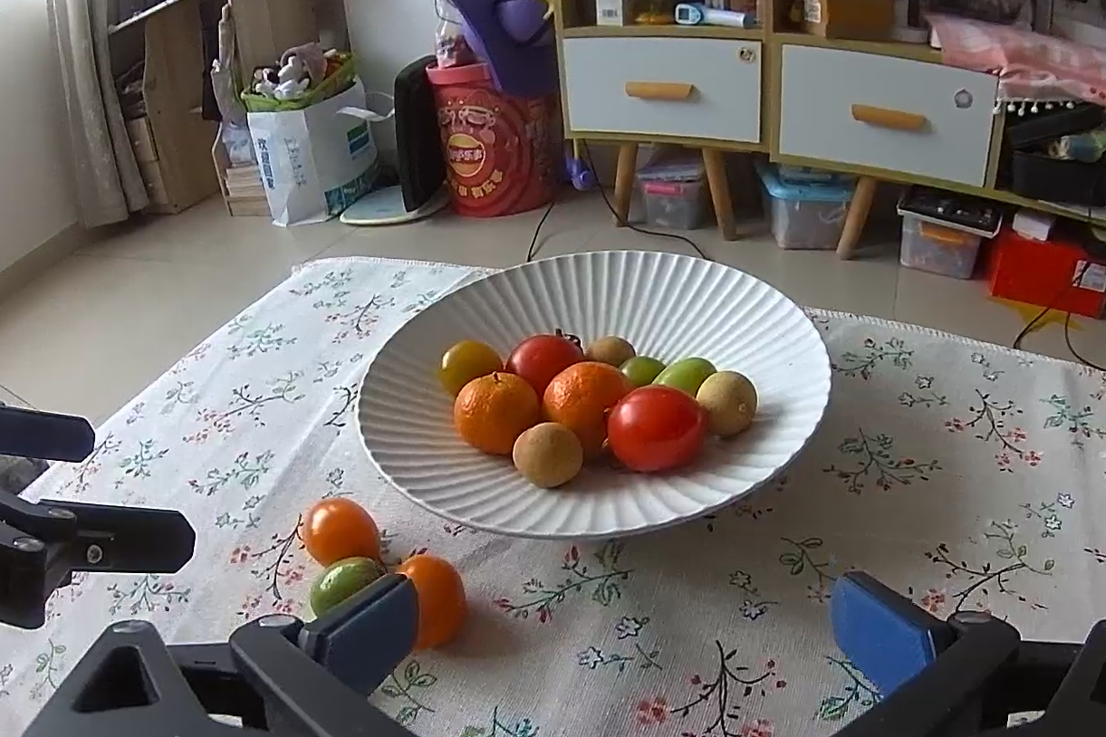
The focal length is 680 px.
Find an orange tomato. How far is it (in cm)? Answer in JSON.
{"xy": [437, 582], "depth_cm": 22.7}
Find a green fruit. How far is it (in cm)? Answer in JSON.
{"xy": [331, 582], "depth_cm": 22.7}
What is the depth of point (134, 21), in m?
1.313
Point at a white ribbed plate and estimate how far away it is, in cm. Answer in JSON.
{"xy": [673, 304], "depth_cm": 34.9}
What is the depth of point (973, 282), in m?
1.083
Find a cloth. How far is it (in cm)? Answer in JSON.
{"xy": [1055, 496], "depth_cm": 26.8}
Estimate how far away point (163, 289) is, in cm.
132.7
